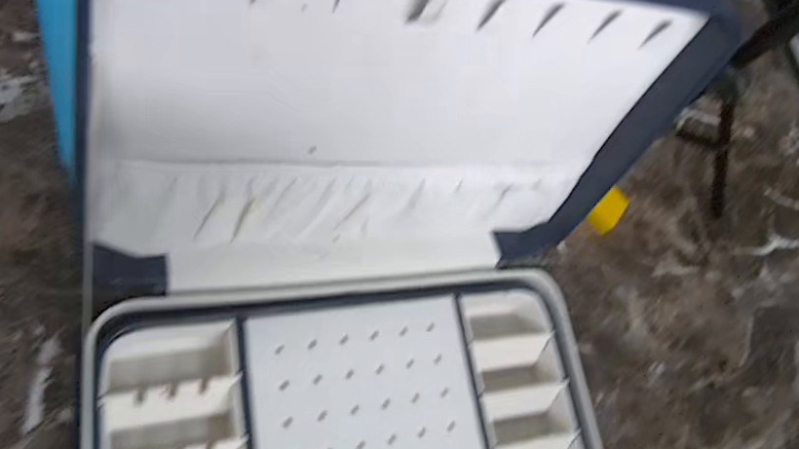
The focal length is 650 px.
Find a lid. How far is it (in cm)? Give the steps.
Pixel: (376, 88)
Opposite edges: (77, 71), (701, 90)
Size in pixels = sqrt((701 - 77)^2 + (90 - 71)^2) = 624 px
True size ≈ 24.2 cm
Distance from the camera = focal length * true size / size in pixels = 650 * 24.2 / 624 = 25.2 cm
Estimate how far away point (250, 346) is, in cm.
28.0
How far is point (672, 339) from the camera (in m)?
0.468
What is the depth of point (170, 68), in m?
0.212
